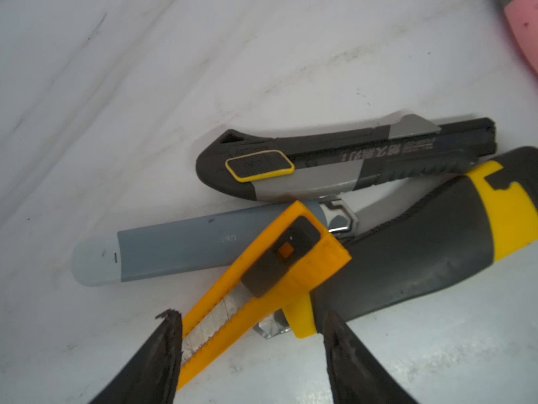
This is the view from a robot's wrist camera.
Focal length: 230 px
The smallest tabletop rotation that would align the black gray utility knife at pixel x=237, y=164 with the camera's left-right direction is 3 degrees.
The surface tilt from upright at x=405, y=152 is 78 degrees.
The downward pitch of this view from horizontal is 85 degrees.
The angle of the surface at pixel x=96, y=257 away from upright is 84 degrees.
